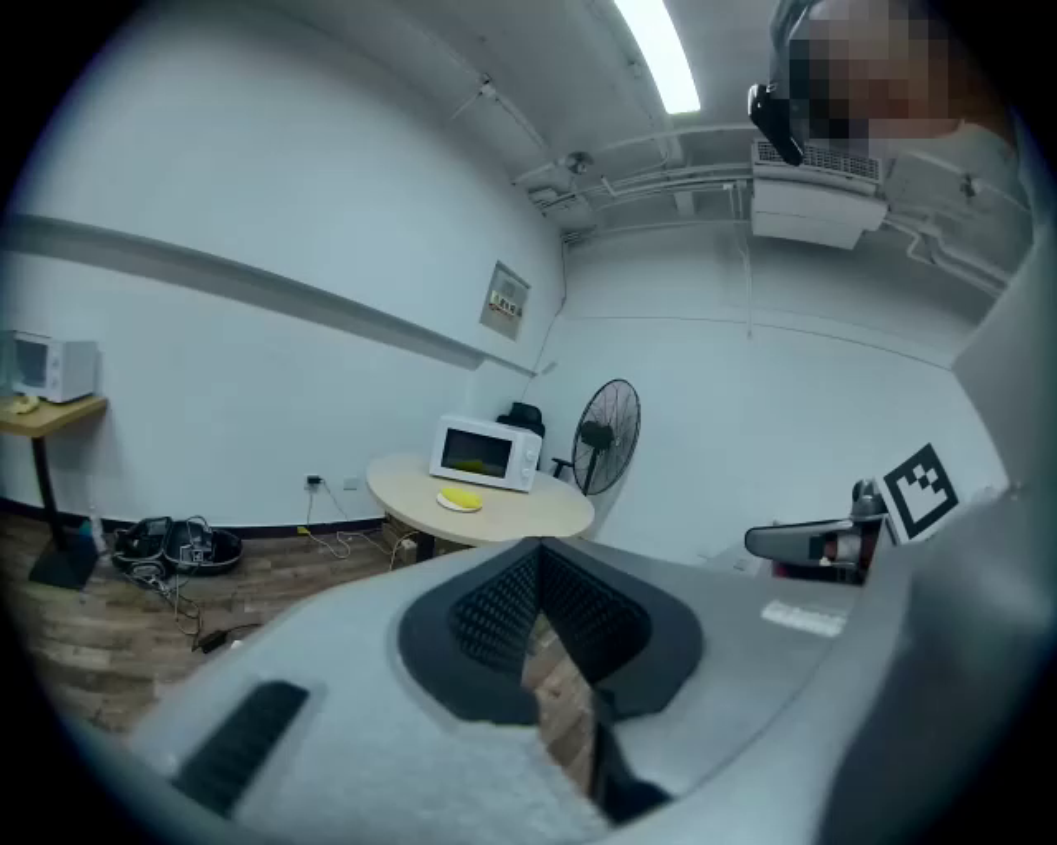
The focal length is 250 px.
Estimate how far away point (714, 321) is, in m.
1.654
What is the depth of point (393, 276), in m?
1.250
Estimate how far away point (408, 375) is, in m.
1.628
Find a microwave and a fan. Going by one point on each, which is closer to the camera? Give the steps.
Microwave: at (471, 449), depth ≈ 100.2 cm
Fan: at (606, 429), depth ≈ 159.9 cm
Comparison: 100.2 < 159.9
Closer to the camera: microwave
